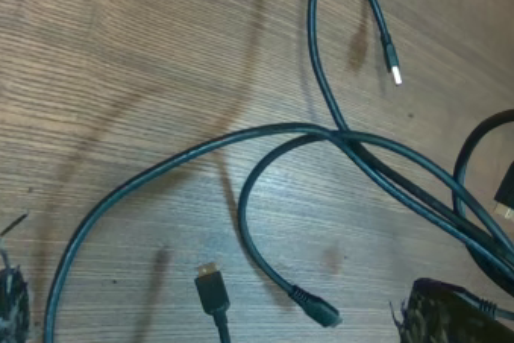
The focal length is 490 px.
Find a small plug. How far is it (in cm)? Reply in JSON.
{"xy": [319, 310], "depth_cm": 32.8}
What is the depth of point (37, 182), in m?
0.246
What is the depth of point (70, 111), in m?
0.253
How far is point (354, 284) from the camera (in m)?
0.389
